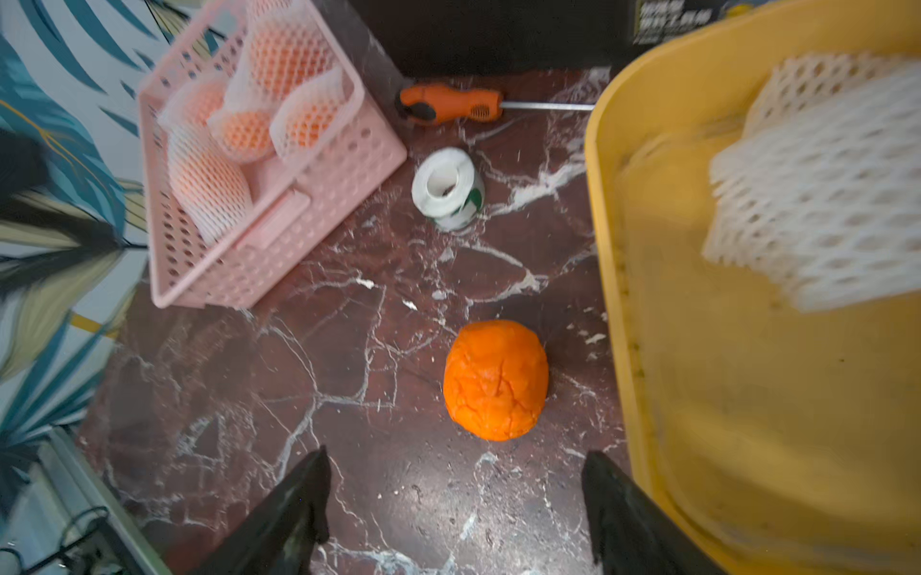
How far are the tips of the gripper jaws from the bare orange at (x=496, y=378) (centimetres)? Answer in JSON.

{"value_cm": 7.8}

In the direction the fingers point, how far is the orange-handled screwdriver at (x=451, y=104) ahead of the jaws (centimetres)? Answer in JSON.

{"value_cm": 24.7}

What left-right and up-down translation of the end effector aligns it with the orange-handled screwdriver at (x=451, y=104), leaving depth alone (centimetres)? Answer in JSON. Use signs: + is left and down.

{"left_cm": 0.3, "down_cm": -9.2}

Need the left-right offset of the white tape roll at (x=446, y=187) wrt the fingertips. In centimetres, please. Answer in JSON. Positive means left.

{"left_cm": 0.7}

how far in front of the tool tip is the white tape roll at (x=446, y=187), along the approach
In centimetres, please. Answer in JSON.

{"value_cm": 19.8}

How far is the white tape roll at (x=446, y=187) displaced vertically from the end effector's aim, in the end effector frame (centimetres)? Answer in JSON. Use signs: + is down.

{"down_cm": -3.7}

